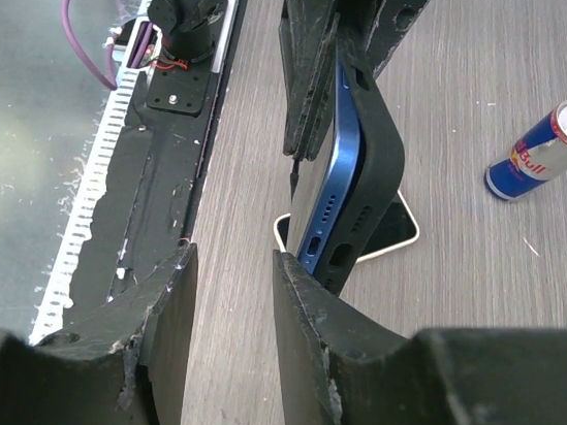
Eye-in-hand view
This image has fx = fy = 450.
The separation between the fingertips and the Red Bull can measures 16 inches.
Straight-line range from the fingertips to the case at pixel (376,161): 2 inches.
